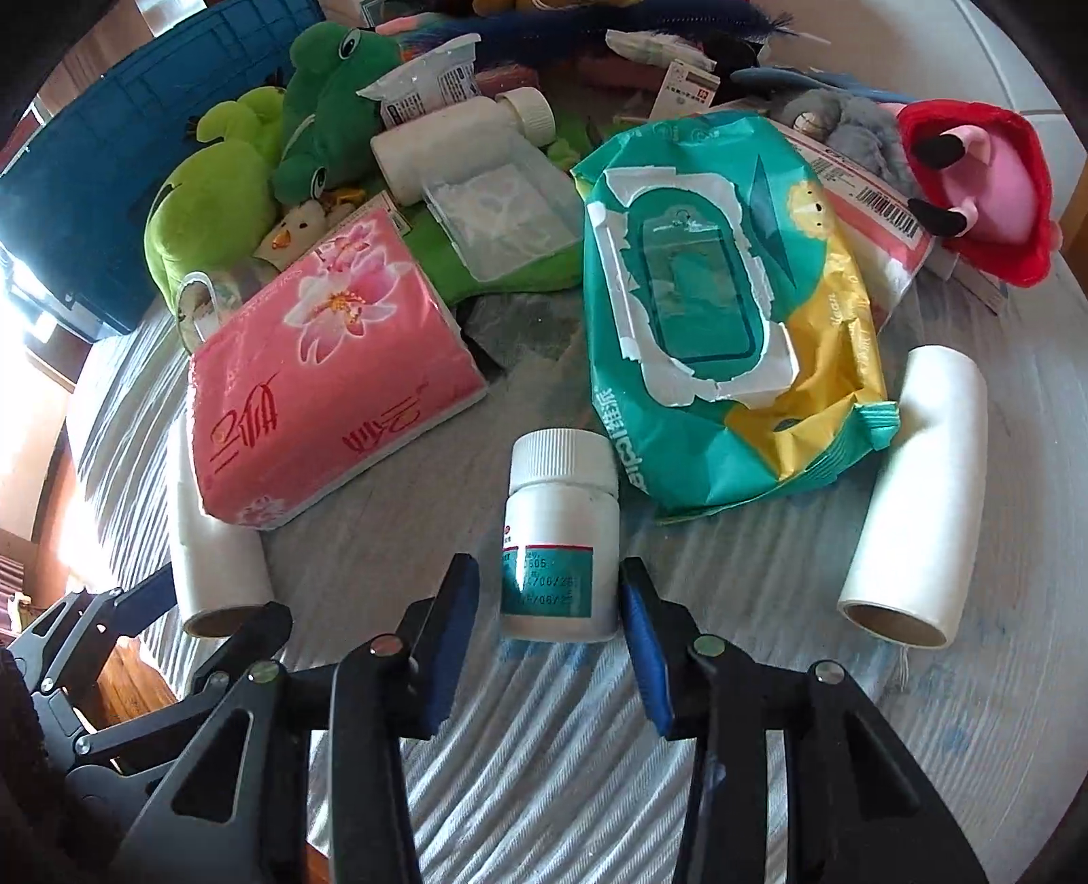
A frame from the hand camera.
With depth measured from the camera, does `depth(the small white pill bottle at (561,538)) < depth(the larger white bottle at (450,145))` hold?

Yes.

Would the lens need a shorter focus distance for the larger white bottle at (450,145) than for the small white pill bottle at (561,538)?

No.

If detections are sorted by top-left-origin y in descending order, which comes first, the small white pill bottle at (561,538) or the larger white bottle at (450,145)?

The small white pill bottle.

